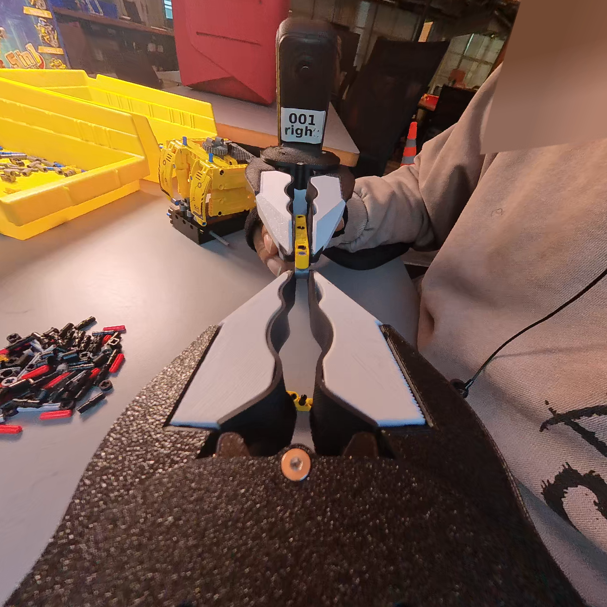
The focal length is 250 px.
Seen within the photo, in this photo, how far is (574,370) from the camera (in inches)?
5.96

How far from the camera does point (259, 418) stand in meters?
0.068

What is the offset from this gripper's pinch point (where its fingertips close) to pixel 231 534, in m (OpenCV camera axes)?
(-0.012, 0.053, -0.110)

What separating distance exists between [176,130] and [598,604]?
81.7 centimetres

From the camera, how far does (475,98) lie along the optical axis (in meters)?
0.289

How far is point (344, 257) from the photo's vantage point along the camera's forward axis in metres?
0.363

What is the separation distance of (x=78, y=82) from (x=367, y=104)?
1013 mm

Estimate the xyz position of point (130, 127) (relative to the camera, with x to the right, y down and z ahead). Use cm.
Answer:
(-25.1, -25.4, 36.8)

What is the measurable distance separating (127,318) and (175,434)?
224 mm

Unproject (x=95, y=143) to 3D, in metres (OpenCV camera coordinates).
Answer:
(-0.320, -0.246, 0.392)

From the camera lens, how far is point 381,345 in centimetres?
8.8

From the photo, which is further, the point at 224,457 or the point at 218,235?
the point at 218,235

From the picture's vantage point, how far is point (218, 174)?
286 millimetres

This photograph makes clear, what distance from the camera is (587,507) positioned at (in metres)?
0.141

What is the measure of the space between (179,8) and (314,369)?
1.091 m

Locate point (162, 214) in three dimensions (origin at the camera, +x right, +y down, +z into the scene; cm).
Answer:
(-21.1, -13.4, 38.2)

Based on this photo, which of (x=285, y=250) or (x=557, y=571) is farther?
(x=285, y=250)

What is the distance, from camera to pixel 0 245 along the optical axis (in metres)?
0.276

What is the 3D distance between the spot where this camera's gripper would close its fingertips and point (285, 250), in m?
0.021

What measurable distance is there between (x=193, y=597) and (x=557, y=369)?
0.213m

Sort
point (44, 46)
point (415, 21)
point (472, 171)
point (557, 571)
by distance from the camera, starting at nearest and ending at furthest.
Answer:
point (557, 571) → point (472, 171) → point (44, 46) → point (415, 21)

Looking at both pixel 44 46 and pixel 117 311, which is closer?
pixel 117 311

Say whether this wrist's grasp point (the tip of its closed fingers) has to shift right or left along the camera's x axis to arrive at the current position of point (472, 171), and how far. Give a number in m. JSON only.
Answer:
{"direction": "right", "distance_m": 0.197}

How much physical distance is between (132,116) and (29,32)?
30.5 centimetres

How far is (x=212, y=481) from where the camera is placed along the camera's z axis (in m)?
0.049

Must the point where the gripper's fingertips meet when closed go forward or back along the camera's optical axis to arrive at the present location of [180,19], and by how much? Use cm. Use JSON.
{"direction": "forward", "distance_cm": 58.8}

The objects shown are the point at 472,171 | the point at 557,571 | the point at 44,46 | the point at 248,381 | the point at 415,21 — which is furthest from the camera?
the point at 415,21
